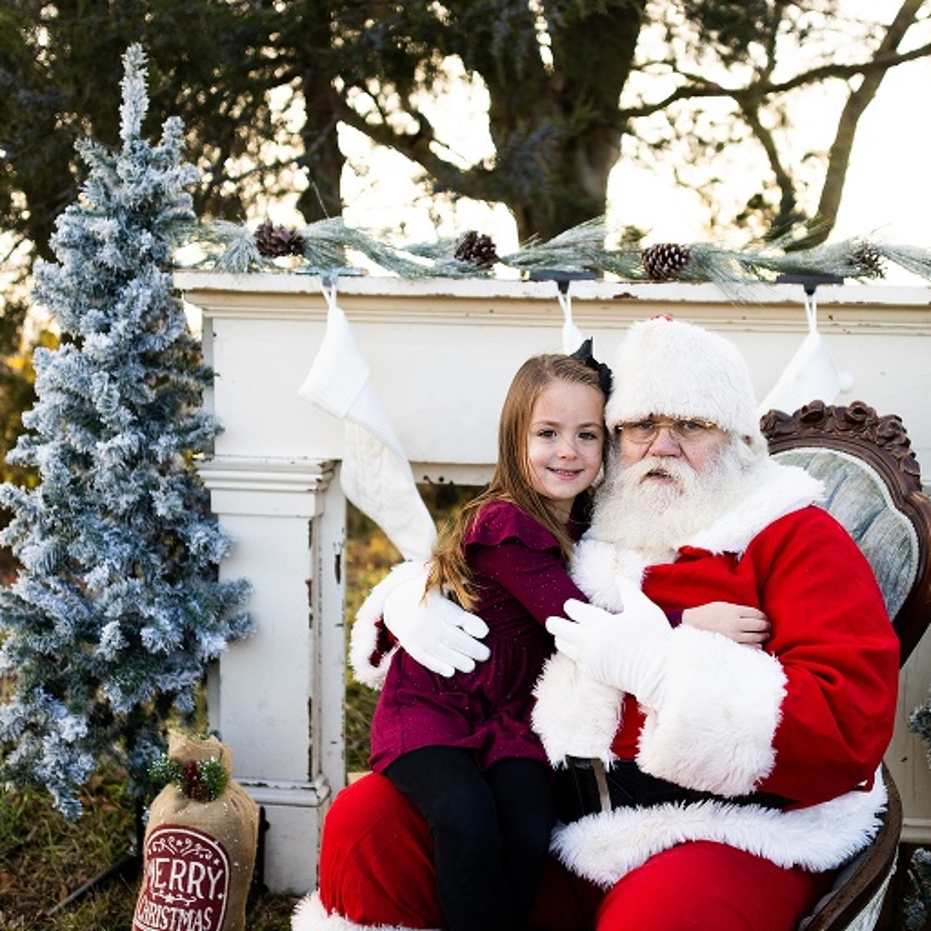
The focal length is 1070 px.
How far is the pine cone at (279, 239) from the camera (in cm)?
296.3
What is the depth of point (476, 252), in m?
2.97
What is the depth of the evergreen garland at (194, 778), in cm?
265.0
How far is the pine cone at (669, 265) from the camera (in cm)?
289.3
